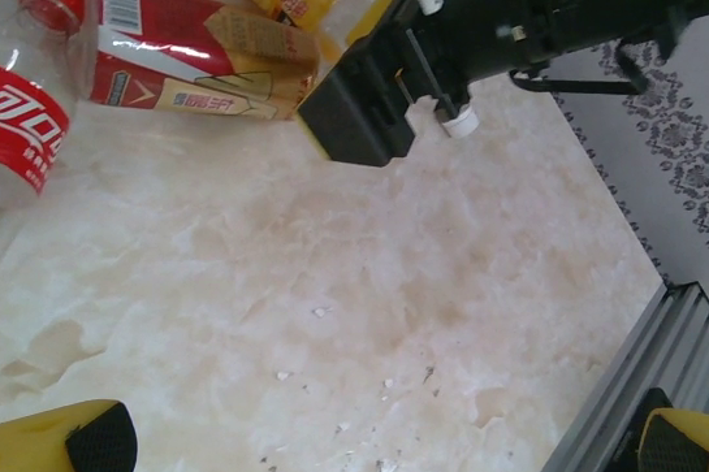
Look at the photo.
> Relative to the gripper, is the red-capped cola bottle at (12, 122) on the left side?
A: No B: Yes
B
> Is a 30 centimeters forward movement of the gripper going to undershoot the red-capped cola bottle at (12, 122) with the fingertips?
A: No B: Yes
A
